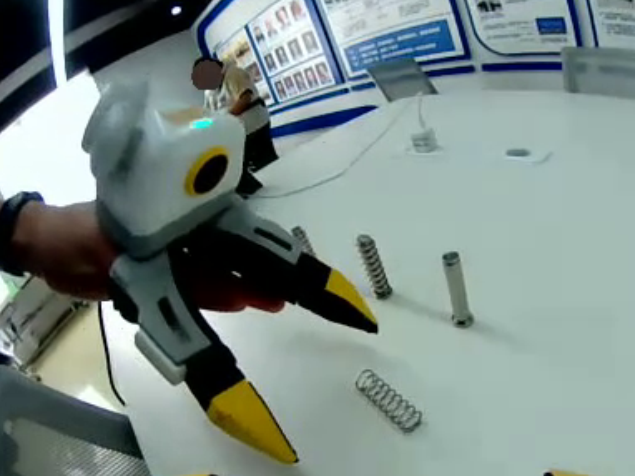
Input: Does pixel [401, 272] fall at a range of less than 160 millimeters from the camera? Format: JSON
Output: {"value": false}
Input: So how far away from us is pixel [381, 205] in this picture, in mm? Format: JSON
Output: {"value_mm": 453}
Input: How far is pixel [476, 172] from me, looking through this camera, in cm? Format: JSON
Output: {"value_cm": 44}
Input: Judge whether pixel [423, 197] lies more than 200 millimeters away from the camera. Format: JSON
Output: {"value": true}
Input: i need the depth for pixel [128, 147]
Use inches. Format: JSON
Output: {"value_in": 6}
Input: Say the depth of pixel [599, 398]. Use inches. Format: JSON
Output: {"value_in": 5}
